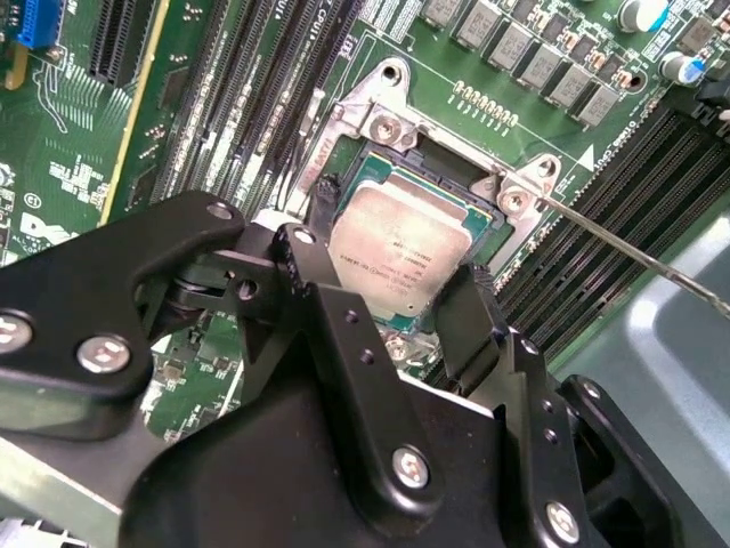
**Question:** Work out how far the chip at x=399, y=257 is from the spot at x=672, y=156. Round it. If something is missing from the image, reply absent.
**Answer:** 0.09 m

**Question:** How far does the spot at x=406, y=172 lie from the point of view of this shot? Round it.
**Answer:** 0.14 m

